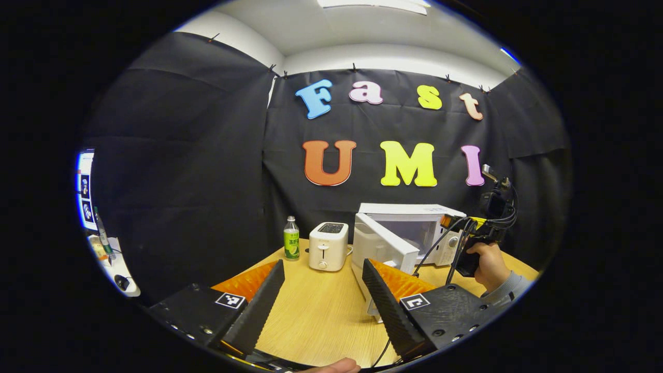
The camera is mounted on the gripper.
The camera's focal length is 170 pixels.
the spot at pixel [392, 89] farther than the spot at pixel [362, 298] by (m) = 0.500
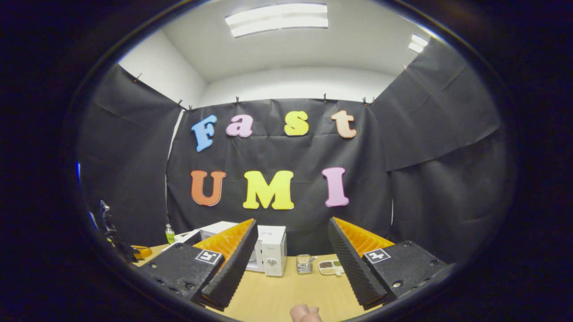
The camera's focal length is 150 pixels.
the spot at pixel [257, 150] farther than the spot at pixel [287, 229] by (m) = 0.158
